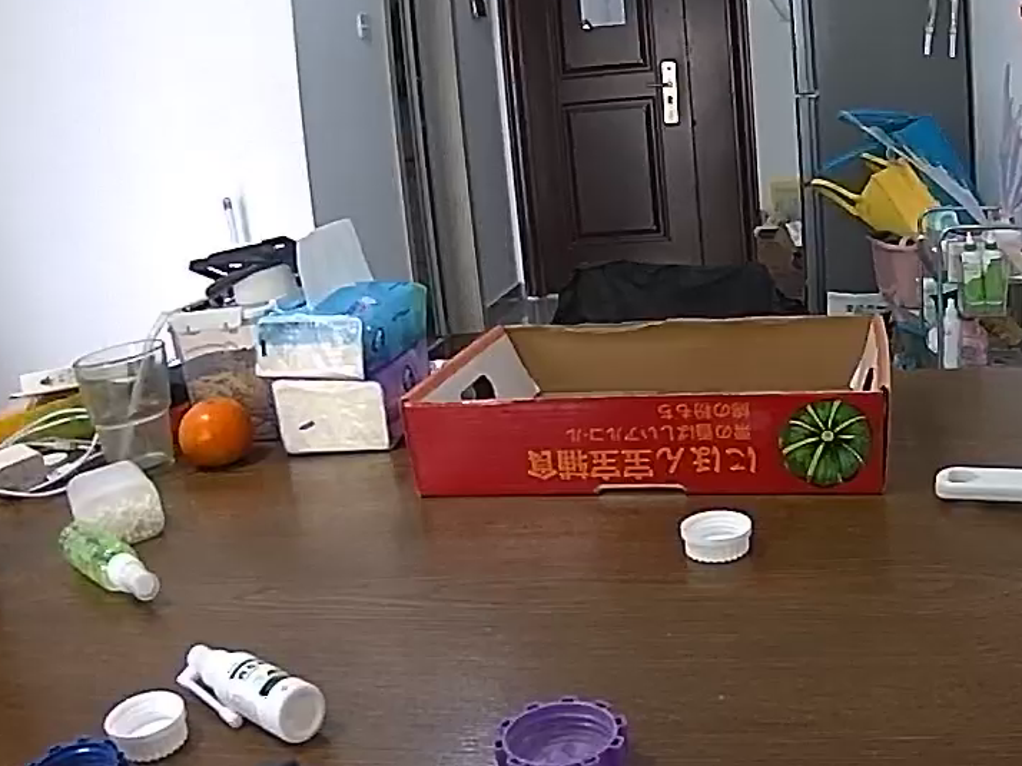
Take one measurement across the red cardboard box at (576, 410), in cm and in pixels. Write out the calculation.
Physical size ≈ 32.1 cm
Opposite edges: (404, 414), (886, 404)
Size in the image = √((886 - 404)² + (414 - 404)²) = 482 px
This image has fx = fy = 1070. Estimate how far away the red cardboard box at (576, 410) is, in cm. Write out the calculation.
Distance = focal length × physical size / size in the image = 1070 × 32.1 / 482 = 71.3 cm
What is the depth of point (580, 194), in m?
4.998
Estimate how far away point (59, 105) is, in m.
2.833
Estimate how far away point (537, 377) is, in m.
0.923
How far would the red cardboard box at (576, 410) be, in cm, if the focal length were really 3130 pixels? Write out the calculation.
Distance = focal length × physical size / size in the image = 3130 × 32.1 / 482 = 208.5 cm
